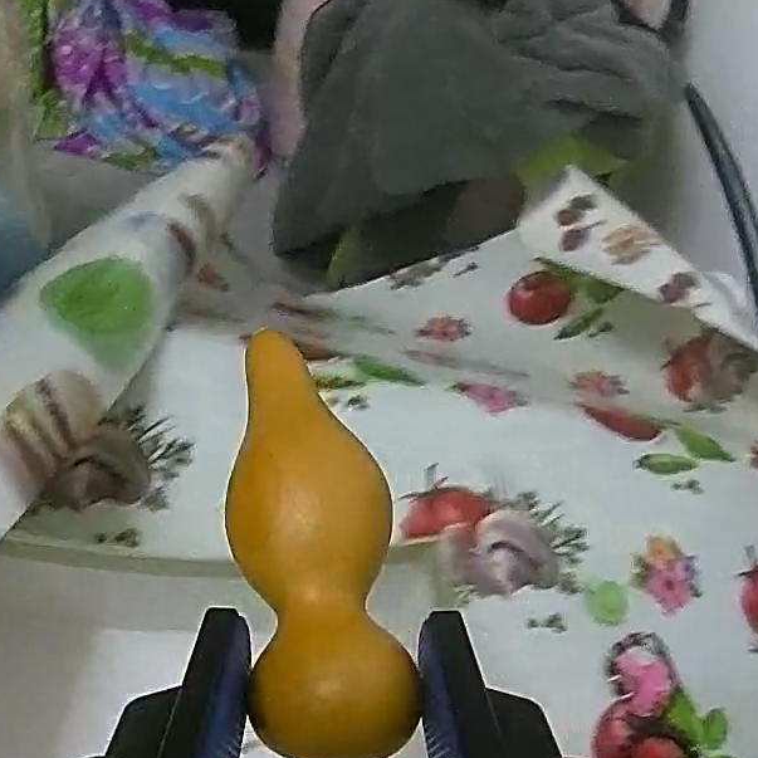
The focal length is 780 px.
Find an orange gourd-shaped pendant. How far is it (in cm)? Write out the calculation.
Position in the image: (312, 518)
Edge pixels: (232, 557), (391, 536)
Apparent size = √((391 - 232)² + (557 - 536)²) = 160 px
Real size ≈ 2.7 cm
Depth = focal length × real size / apparent size = 780 × 2.7 / 160 = 13.2 cm
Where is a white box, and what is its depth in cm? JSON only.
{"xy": [98, 681], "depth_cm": 35.9}
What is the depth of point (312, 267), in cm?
107.9
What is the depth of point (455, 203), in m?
0.854
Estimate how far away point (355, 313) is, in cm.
81.7
